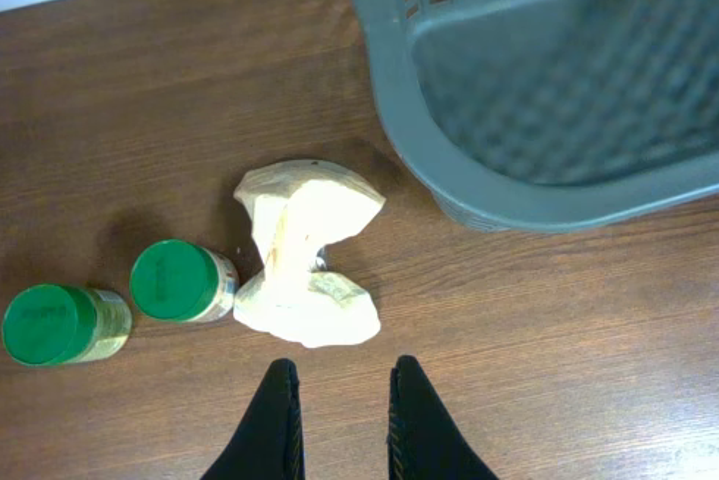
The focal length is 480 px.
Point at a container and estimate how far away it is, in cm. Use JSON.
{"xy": [68, 323], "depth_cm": 38.3}
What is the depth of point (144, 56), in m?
0.532
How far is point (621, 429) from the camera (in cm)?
41.1
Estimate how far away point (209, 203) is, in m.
0.487
